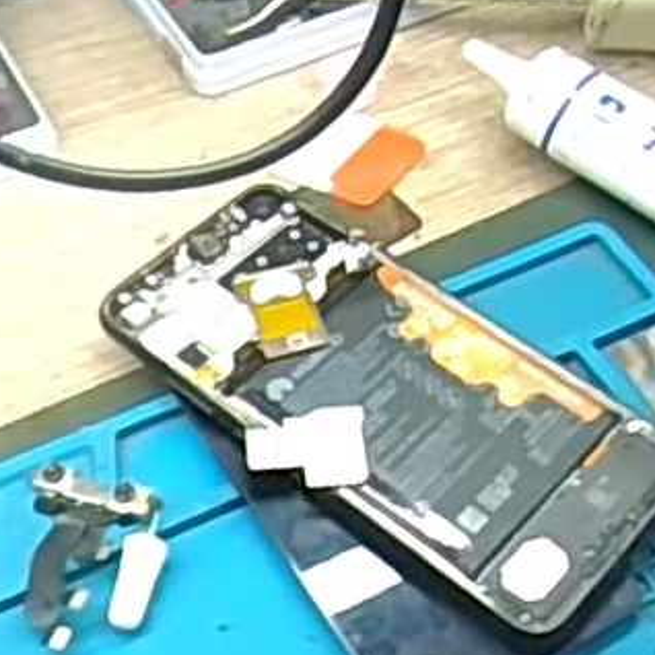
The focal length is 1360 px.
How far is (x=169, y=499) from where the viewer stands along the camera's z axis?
363 mm

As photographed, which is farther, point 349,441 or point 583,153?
point 583,153

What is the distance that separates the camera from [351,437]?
1.179 feet

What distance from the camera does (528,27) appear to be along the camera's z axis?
0.50m

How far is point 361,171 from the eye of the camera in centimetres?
45.1

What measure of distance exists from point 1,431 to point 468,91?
20.5 centimetres

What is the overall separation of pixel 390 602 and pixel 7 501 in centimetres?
10.6

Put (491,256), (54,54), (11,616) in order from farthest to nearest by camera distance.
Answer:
(54,54)
(491,256)
(11,616)

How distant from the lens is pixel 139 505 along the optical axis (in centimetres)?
35.4

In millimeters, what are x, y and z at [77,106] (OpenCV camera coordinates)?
(-88, -78, 477)

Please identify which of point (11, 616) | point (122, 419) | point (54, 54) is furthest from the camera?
point (54, 54)

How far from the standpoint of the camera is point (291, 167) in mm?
449

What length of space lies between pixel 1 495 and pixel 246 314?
8.5 centimetres

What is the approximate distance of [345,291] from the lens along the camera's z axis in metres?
0.39

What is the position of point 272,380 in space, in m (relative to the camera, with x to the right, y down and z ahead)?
(-0.015, 0.014, 0.372)

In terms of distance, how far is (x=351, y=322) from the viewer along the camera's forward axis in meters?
0.39

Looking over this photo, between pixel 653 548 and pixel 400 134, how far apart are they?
0.18 meters

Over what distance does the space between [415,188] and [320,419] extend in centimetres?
11.5

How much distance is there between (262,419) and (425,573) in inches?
2.35

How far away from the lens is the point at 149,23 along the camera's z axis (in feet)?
1.64

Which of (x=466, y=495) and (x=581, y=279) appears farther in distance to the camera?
(x=581, y=279)

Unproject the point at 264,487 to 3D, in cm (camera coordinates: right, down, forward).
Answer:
(-1.7, 4.2, 35.8)

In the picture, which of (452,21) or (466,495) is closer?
(466,495)
